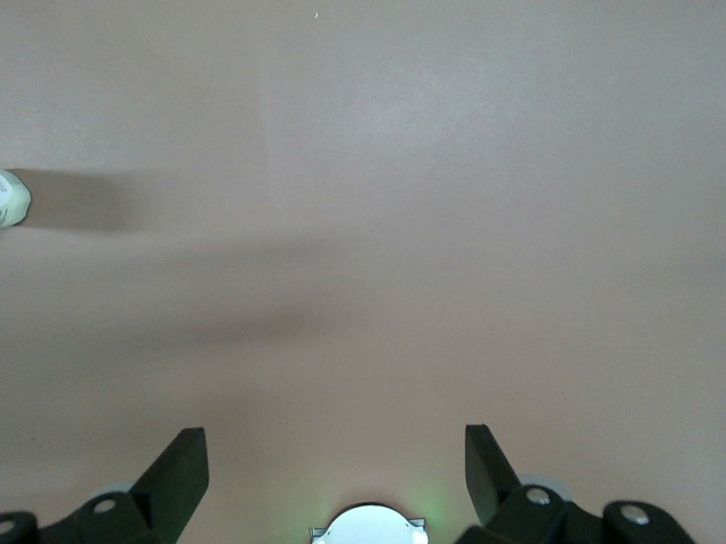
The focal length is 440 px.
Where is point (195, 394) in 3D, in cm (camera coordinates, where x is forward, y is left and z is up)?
(63.6, 24.7, -17.7)

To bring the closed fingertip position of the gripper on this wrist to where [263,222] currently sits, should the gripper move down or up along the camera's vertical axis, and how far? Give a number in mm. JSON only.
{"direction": "up", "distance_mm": 128}

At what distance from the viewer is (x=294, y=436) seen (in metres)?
0.661

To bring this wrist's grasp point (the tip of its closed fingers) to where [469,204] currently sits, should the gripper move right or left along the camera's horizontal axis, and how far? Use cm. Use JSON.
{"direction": "right", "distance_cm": 15.0}

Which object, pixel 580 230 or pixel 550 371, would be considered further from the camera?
pixel 550 371

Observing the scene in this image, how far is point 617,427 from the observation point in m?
0.684

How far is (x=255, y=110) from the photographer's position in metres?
0.552

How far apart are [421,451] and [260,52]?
60.5cm

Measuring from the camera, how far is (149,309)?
23.76 inches

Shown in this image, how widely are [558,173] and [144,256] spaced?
0.568 m

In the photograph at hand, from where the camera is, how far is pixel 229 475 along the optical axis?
2.200 ft

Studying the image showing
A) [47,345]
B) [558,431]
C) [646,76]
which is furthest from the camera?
[558,431]

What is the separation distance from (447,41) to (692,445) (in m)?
0.724

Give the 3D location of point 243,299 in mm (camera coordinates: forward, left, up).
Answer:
(607, 169, -36)

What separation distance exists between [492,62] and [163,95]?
0.415m

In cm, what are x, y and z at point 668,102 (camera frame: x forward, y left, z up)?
(57.3, -40.0, 22.6)

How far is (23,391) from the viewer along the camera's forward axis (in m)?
0.623

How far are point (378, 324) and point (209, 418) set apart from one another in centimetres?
28.8

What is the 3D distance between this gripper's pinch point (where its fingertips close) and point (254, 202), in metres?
0.462

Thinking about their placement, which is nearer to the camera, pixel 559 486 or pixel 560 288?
pixel 560 288

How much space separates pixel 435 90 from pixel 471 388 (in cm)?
42.3

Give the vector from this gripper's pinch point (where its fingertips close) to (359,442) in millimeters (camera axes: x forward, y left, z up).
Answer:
(504, -1, -198)

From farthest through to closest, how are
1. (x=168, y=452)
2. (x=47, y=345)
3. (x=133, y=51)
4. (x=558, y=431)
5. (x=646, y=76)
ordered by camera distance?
(x=558, y=431), (x=47, y=345), (x=646, y=76), (x=133, y=51), (x=168, y=452)

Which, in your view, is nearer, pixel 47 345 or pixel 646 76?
pixel 646 76

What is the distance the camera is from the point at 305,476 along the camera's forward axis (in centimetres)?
67.8

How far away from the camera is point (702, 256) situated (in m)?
0.625

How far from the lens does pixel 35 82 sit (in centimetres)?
53.1
